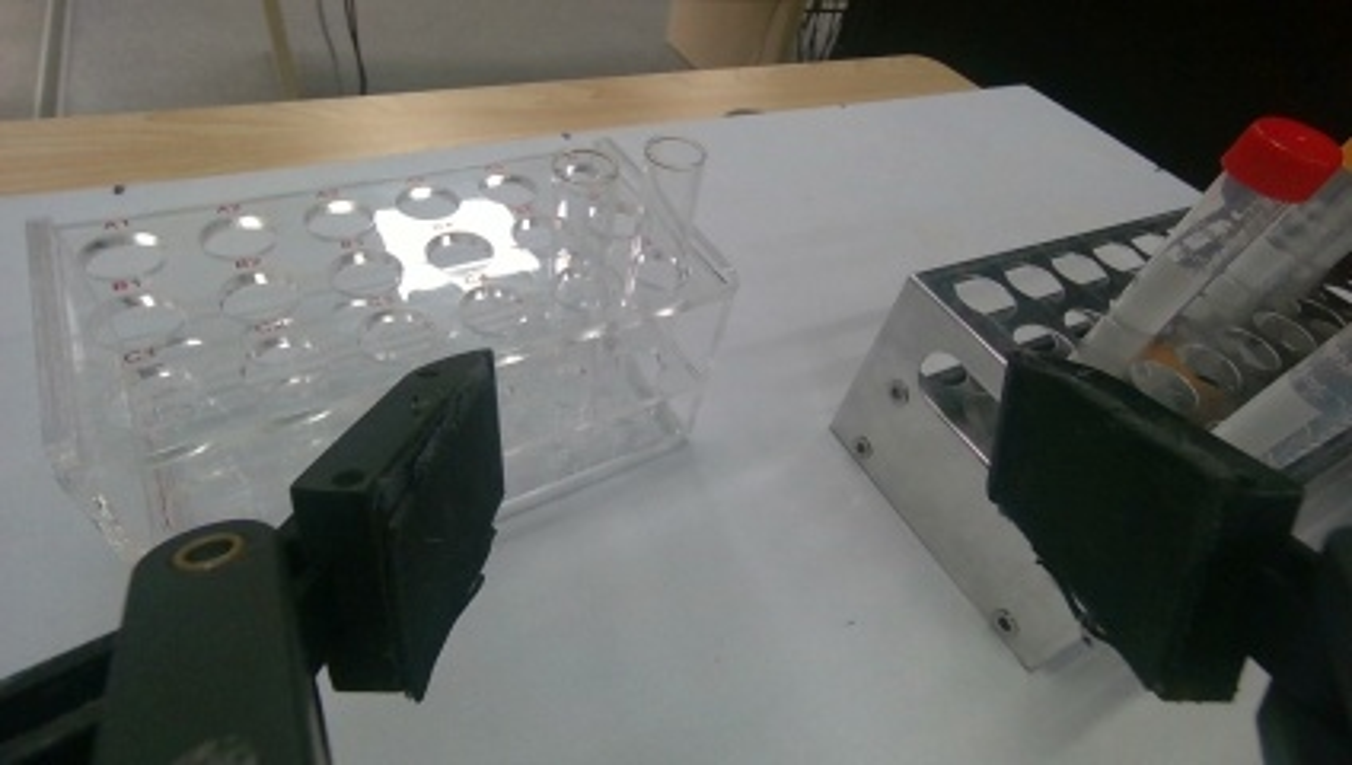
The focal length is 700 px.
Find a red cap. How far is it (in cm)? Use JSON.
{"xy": [1283, 157], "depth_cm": 16.2}
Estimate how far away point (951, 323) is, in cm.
19.8
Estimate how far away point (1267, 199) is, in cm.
16.8
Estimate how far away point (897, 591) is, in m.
0.217
